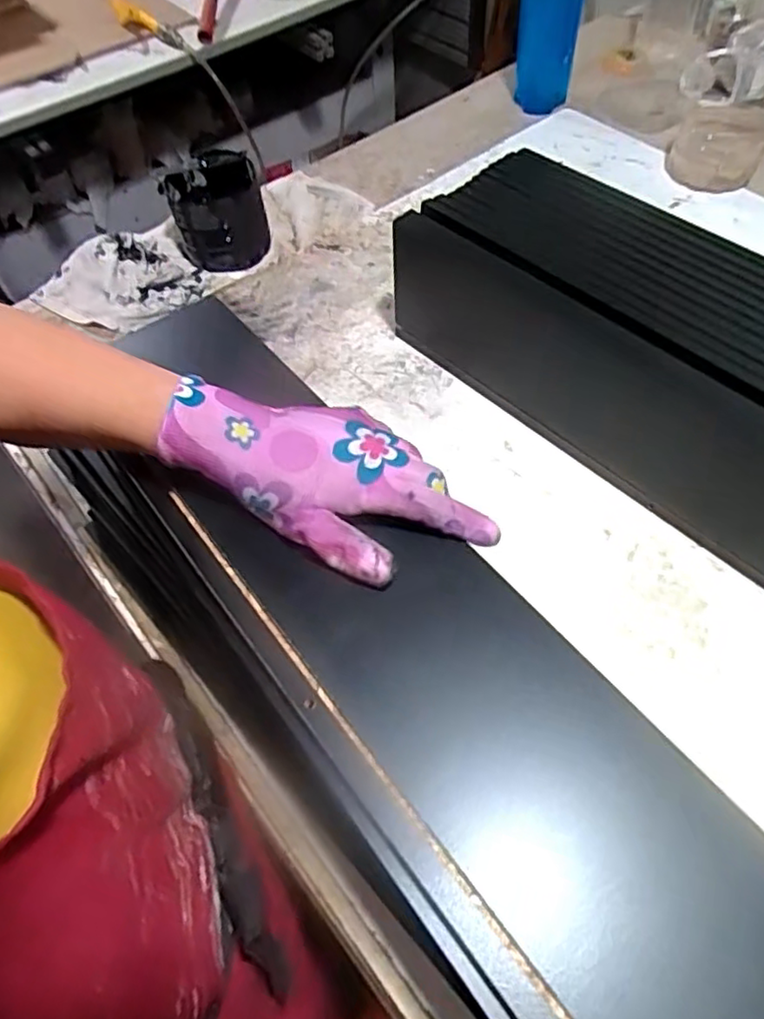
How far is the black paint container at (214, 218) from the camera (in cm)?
76.5
